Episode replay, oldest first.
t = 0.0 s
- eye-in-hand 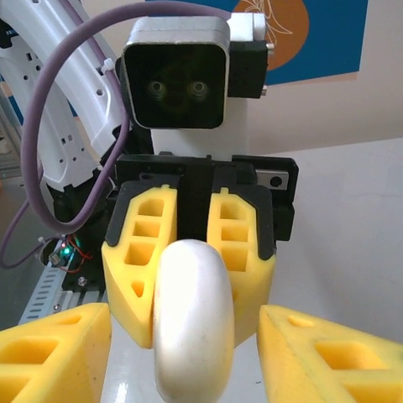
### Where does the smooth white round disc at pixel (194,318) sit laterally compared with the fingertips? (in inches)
0.1 right

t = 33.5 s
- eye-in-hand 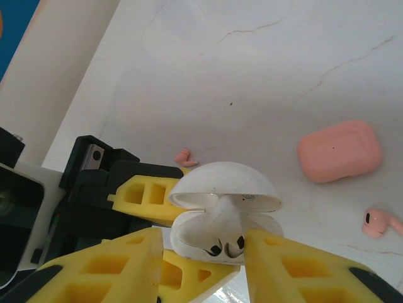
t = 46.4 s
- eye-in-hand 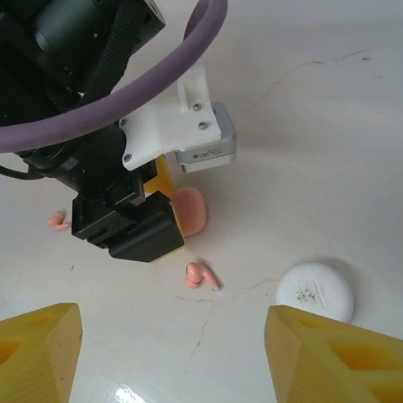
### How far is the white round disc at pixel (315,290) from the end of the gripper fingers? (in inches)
6.3

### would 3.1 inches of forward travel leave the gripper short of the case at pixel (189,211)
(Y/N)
Y.

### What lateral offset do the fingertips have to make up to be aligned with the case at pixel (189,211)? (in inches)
0.6 right

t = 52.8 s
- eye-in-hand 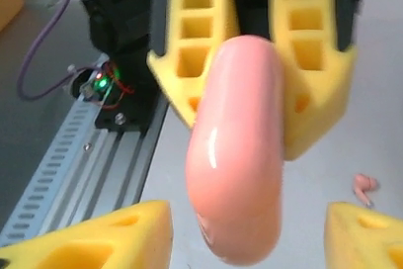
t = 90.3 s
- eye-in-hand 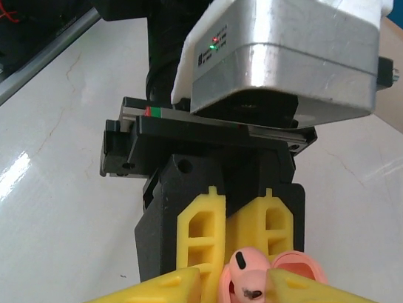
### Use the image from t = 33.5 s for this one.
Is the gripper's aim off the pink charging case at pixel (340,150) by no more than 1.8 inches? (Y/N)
N.

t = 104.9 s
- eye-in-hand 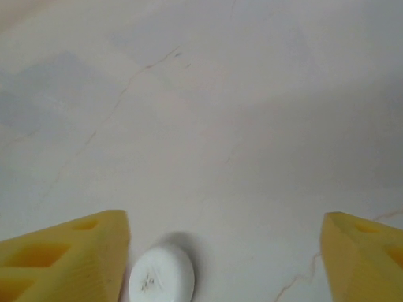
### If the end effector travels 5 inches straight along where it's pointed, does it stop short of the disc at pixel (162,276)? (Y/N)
N.

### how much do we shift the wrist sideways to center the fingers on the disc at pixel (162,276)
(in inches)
1.6 left

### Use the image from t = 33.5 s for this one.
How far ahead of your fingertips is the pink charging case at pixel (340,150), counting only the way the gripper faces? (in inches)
4.2

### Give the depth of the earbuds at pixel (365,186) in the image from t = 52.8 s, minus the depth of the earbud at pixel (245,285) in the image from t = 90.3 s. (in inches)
10.9

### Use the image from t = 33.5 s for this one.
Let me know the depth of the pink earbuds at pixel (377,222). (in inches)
6.8

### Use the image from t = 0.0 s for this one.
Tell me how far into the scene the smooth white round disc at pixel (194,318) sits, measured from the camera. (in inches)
3.3

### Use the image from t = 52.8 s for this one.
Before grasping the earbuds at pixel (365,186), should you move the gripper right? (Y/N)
Y.

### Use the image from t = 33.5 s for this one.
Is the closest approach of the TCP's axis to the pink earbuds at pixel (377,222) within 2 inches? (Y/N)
N.

